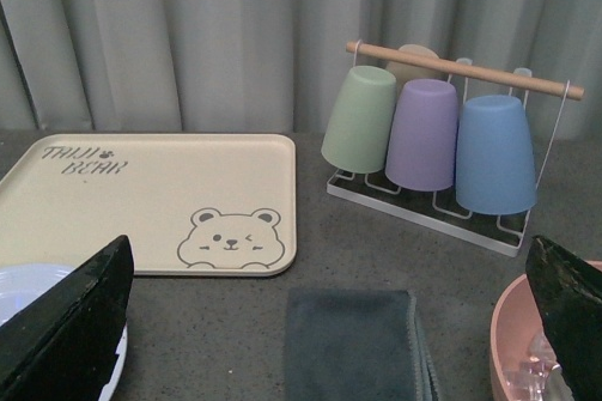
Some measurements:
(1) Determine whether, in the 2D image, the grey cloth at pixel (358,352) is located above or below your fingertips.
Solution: In the 2D image, the grey cloth at pixel (358,352) is below the fingertips.
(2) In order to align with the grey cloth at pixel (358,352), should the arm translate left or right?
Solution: Easy: right.
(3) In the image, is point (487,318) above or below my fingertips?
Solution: Point (487,318) appears below the fingertips in the image.
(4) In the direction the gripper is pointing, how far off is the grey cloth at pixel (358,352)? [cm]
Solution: 18.3 cm from the fingertips.
